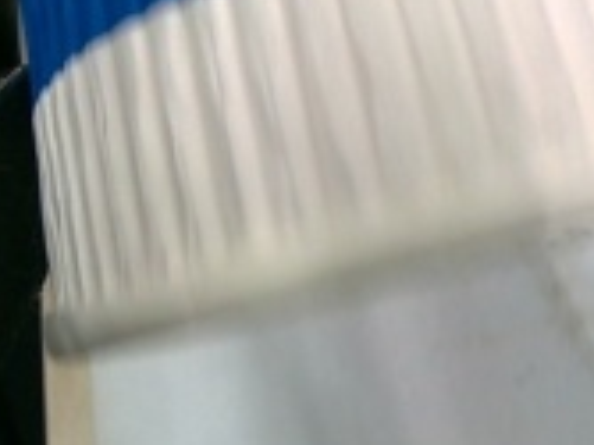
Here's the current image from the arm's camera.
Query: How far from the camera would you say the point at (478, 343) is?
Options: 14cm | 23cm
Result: 23cm
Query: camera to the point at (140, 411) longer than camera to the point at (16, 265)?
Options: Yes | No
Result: Yes
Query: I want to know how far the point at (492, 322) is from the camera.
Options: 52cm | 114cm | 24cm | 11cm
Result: 24cm
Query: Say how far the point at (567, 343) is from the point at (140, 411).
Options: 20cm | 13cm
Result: 13cm
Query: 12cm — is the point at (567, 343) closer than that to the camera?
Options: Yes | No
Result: No
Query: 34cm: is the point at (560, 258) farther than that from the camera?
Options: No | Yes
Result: No
